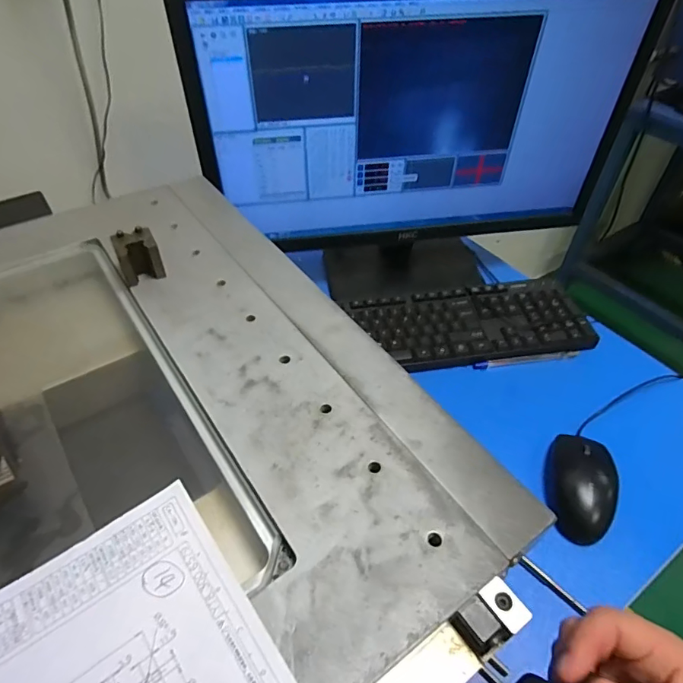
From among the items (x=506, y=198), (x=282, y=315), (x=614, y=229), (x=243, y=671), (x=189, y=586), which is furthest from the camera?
(x=614, y=229)

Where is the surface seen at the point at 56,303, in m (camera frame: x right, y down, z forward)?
(-0.225, -0.030, 0.382)

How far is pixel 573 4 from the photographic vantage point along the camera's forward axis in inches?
18.71

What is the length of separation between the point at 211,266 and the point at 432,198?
0.339m

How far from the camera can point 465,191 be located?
0.622 m

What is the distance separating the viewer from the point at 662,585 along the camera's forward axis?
103.0 cm

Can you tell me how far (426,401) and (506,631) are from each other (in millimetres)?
130

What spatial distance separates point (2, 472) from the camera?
25.4cm

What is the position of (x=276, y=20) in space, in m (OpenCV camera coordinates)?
(-0.061, -0.301, 0.454)

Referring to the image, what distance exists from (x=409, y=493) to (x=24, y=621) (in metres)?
0.192

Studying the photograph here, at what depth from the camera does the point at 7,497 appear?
25.8cm

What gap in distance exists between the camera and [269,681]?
0.205 m

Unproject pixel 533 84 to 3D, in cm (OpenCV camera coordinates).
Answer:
(21.0, -28.1, 52.9)

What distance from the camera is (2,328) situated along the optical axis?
35.9 cm

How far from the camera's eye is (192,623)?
8.64 inches

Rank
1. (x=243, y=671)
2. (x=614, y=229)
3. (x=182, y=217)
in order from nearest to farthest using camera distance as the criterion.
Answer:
(x=243, y=671), (x=182, y=217), (x=614, y=229)

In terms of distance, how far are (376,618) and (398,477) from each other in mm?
73

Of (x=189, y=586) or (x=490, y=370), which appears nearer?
(x=189, y=586)

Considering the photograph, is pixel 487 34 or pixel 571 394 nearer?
pixel 487 34

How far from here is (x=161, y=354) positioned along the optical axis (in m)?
0.333

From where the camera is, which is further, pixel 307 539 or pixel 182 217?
pixel 182 217

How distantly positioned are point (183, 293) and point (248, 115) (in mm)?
246

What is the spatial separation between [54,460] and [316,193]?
0.427 m
